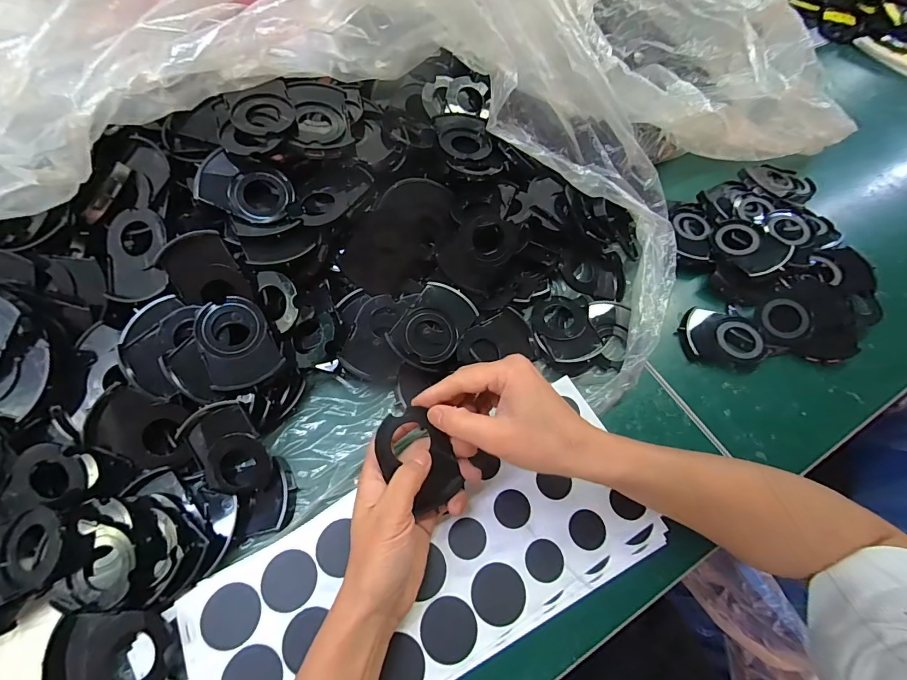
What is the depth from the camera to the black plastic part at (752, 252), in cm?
45.2
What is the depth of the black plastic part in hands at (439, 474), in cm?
30.4
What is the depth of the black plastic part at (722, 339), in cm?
41.8
